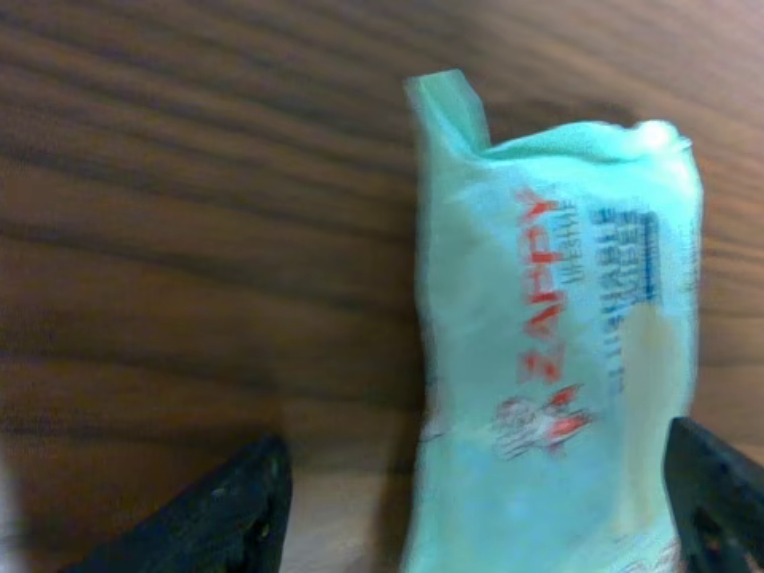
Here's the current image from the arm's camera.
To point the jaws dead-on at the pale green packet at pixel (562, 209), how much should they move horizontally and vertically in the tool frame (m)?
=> 0.019 right, then 0.044 up
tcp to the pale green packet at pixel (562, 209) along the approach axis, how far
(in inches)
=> 0.8
